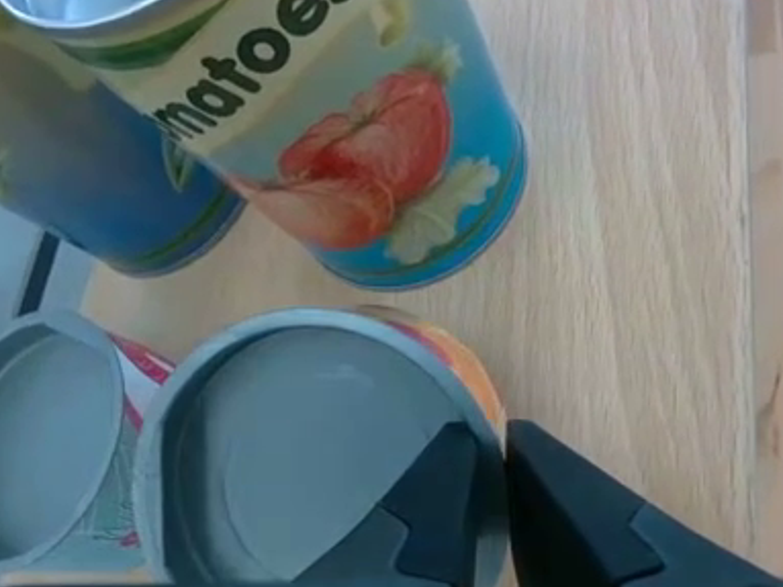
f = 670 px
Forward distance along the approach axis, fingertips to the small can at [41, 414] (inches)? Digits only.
1.9

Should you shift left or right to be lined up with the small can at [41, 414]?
left

